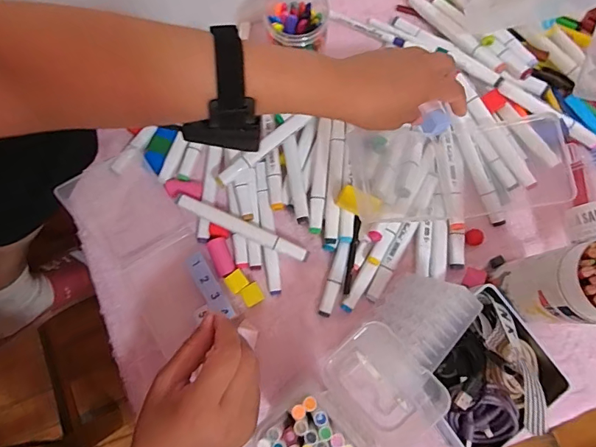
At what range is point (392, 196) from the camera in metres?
0.464

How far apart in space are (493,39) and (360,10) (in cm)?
16.6

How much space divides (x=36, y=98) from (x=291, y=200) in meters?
0.270

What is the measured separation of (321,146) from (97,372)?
29.85 inches

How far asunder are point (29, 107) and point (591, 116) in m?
0.549

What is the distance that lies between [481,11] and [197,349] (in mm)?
464

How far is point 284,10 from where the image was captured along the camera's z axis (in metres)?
0.428

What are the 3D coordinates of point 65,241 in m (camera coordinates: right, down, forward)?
(-0.505, 0.038, 0.921)

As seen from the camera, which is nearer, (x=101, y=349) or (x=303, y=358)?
(x=303, y=358)

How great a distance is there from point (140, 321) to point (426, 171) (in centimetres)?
34.9

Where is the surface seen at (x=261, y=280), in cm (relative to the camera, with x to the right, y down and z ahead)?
(-4.1, 6.3, 47.7)

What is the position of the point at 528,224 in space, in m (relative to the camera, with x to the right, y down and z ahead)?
(0.257, 0.001, 0.490)

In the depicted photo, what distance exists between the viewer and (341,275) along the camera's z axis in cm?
46.3

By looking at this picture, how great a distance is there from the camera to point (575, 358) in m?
0.468

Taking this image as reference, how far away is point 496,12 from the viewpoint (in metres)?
0.470

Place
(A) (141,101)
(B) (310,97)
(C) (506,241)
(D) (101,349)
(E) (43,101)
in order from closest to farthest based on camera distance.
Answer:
1. (E) (43,101)
2. (A) (141,101)
3. (B) (310,97)
4. (C) (506,241)
5. (D) (101,349)

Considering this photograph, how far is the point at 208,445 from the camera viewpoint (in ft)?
1.003

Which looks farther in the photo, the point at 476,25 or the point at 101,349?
the point at 101,349

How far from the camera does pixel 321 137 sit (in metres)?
0.481

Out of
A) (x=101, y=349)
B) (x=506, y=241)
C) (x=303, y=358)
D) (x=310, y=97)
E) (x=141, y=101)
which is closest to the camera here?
(x=141, y=101)

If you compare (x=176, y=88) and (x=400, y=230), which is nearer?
(x=176, y=88)

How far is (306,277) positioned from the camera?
0.477 meters

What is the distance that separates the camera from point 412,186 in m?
0.462
